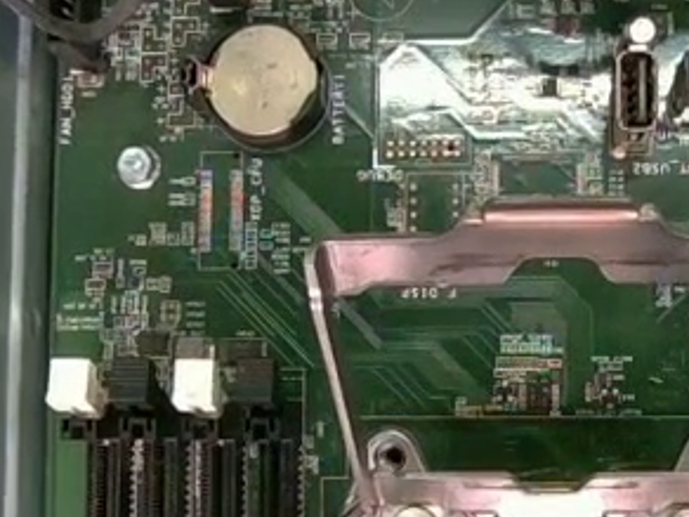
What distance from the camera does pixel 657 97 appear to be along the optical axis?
6.06 inches

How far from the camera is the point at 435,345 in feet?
0.540

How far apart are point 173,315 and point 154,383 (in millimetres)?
19

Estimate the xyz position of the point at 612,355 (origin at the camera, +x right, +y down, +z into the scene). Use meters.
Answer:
(0.047, 0.017, 0.158)

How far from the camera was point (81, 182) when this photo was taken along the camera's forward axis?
182 millimetres

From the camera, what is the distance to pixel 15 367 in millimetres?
172

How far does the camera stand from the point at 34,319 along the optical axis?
17.7 cm

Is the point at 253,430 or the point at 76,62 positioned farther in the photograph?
the point at 76,62

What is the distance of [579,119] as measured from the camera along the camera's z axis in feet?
0.545

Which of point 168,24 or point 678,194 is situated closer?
point 678,194

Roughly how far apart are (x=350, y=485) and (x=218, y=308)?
0.040 meters

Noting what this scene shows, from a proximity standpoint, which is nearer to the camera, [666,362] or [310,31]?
[666,362]

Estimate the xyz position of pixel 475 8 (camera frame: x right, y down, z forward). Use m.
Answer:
(0.024, -0.045, 0.173)

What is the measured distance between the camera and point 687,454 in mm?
152

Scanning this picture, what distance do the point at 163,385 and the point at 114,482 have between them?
0.019m

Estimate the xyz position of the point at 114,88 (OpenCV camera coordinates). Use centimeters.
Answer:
(-4.1, -3.1, 18.4)

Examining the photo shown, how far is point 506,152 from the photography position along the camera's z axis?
0.168 m

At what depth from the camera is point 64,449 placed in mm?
172

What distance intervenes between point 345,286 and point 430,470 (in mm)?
55

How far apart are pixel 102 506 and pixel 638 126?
11.3 centimetres
